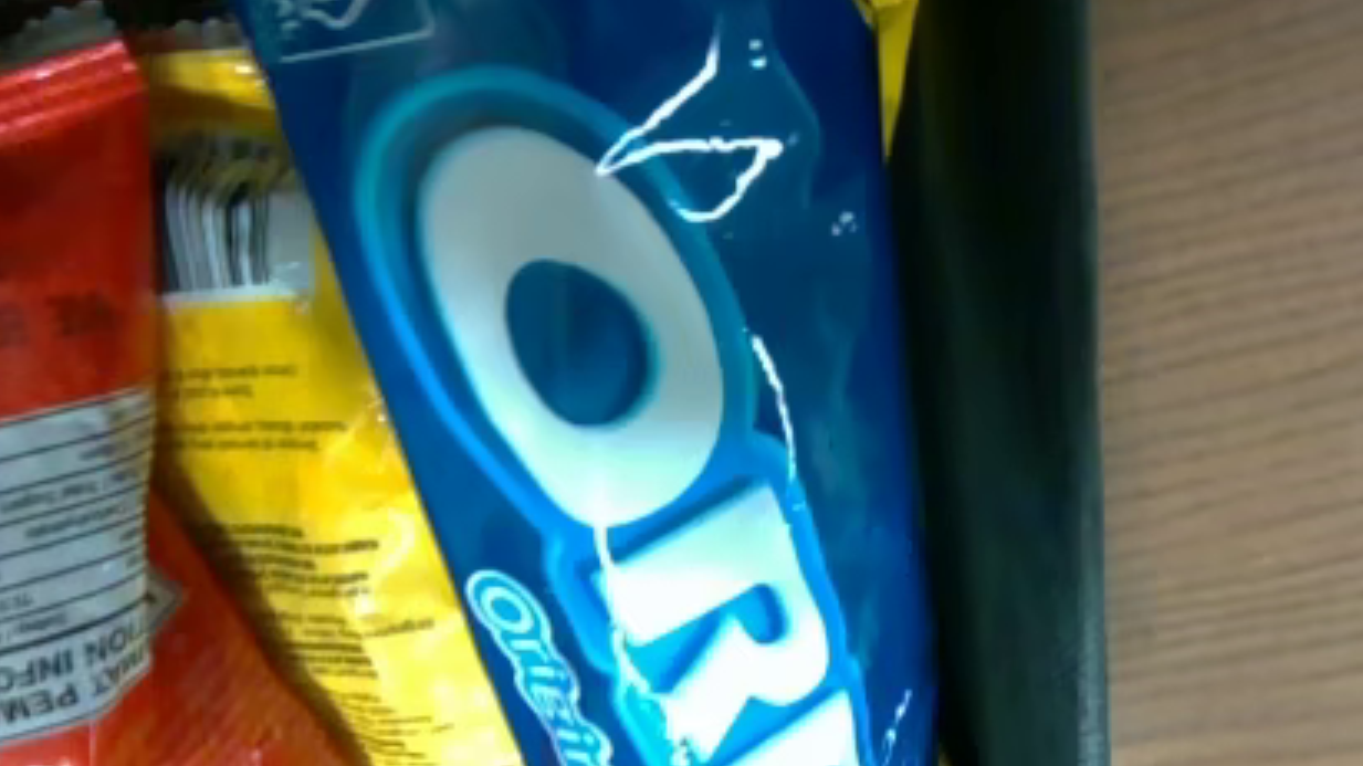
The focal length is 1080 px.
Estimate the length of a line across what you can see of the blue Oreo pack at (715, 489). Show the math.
Real size: about 4.0 cm
Edges: (462, 586), (903, 419)
Size in the image = sqrt((903 - 462)^2 + (586 - 419)^2) = 472 px
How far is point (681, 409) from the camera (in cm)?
7.9
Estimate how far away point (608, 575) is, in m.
0.086
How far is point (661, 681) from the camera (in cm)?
9.1
